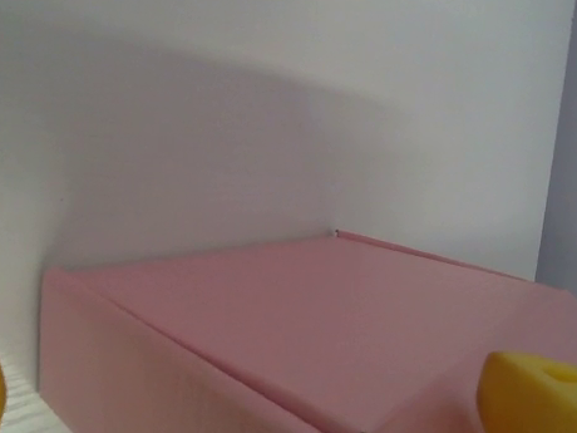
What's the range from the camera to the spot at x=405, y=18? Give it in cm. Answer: 28.3 centimeters from the camera.
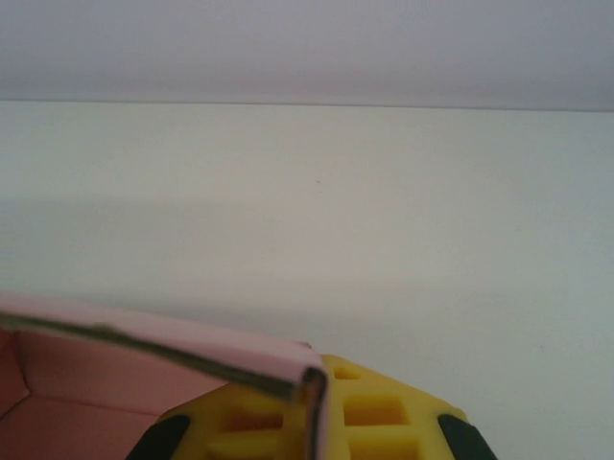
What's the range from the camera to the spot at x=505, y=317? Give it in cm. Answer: 20.9 centimeters from the camera.
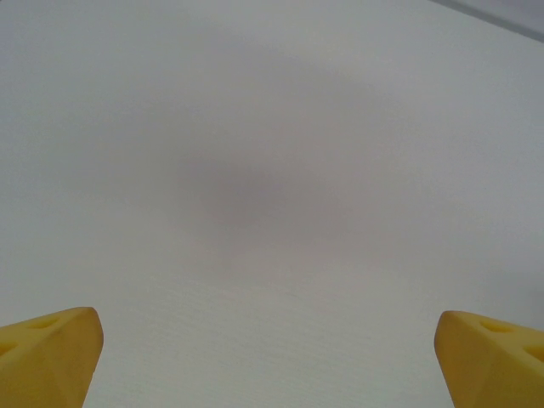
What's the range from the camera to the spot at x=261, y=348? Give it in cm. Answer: 23.0 centimeters from the camera.
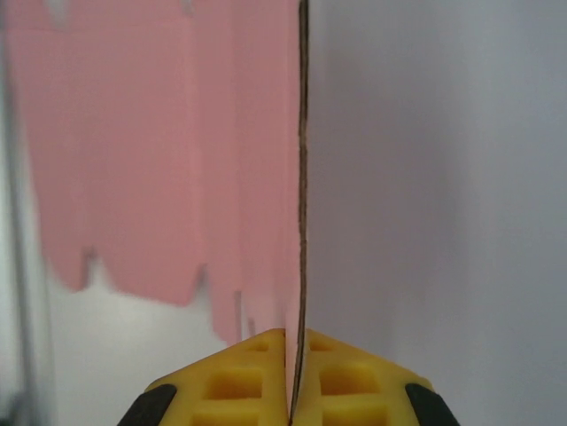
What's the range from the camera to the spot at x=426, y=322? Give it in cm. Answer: 26.6 centimeters from the camera.
